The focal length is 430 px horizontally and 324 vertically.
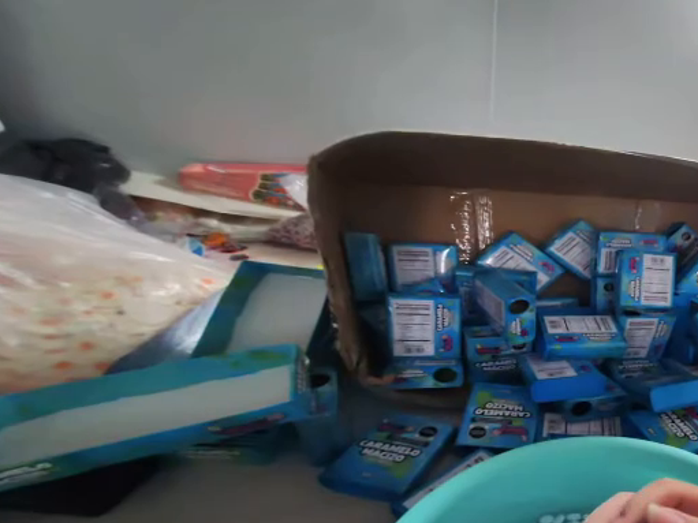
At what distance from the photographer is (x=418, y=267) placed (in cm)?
58.1

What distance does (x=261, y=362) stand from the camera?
0.484m

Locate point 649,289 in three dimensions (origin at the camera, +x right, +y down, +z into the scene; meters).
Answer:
(0.335, 0.028, 0.464)

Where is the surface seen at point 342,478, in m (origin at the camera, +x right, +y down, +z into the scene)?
(-0.018, 0.249, 0.412)

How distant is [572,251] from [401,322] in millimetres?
256

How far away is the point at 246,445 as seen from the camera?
1.563 ft

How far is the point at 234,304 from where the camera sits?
0.579 metres

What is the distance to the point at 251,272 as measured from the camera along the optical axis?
58.4 cm

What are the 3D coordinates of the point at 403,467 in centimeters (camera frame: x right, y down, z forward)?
(3.1, 24.5, 40.5)

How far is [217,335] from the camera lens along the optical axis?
569 millimetres

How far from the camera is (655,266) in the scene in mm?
463

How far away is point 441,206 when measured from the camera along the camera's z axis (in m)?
0.604

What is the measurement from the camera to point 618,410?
0.390 metres

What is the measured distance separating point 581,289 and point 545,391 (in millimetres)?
238
